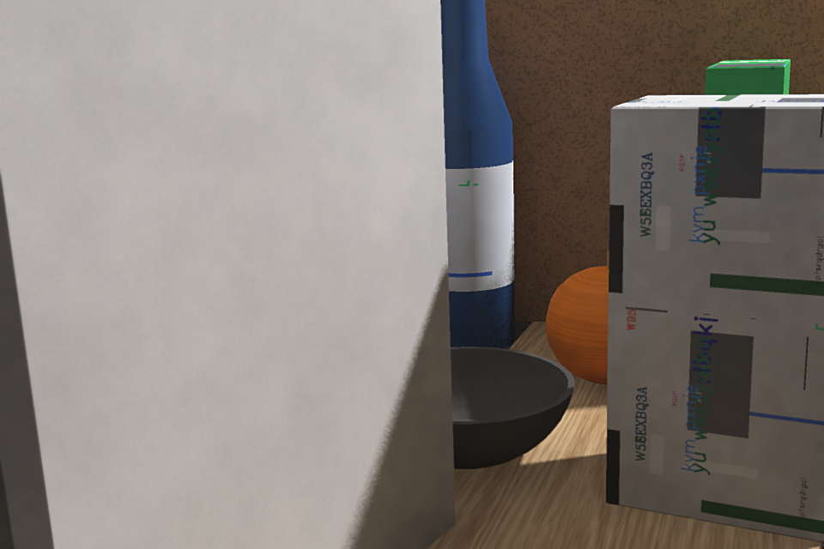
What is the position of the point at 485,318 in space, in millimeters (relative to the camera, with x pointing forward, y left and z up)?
(590, -45, -27)

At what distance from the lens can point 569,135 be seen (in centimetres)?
62.0

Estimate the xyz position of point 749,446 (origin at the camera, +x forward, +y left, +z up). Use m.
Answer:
(0.369, -0.130, -0.066)

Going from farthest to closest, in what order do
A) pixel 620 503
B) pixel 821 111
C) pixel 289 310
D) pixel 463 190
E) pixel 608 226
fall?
pixel 608 226, pixel 463 190, pixel 620 503, pixel 821 111, pixel 289 310

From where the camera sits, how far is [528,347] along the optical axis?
0.603 m

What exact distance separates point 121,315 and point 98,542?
57 millimetres

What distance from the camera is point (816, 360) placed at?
1.151 feet

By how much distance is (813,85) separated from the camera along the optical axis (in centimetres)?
58.7

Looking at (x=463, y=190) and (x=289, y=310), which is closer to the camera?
(x=289, y=310)

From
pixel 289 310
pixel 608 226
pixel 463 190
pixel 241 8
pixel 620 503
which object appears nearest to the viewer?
pixel 241 8

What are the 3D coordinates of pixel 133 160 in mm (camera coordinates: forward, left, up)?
(236, 68, 28)

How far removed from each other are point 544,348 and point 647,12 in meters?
0.218

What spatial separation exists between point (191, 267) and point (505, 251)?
13.95 inches

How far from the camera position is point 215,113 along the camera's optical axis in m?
0.256

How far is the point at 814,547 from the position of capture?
36.3 cm

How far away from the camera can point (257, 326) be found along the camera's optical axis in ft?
0.915

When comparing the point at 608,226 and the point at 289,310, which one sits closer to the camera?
the point at 289,310

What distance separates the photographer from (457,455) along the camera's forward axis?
0.415 meters

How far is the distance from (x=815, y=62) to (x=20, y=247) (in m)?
0.513

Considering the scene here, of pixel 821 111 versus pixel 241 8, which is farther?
pixel 821 111

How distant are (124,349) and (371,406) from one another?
0.366ft

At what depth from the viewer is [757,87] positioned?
1.591 feet

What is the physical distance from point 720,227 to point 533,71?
285 mm
